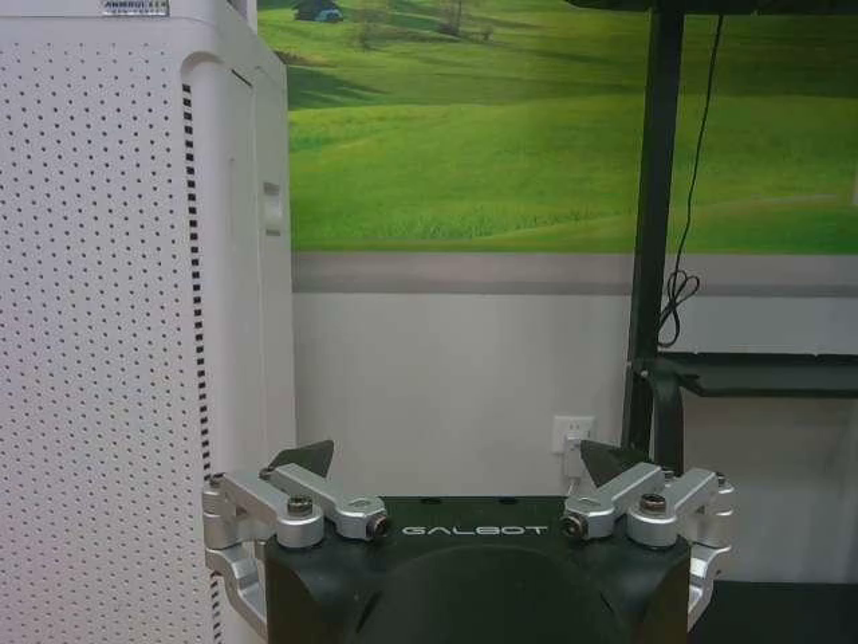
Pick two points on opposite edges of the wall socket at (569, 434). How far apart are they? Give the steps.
Actual span ≈ 7.9 cm
Edges: (553, 434), (591, 434)
Apparent span = 591 − 553 = 38 px
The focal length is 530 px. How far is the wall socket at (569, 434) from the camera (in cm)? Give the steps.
Distance = focal length × actual span / apparent span = 530 × 7.9 / 38 = 110.2 cm
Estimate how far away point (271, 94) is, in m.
0.734
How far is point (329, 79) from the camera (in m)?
1.022
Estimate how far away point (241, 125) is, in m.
0.630
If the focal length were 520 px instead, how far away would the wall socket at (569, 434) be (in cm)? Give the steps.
Distance = focal length × actual span / apparent span = 520 × 7.9 / 38 = 108.1 cm
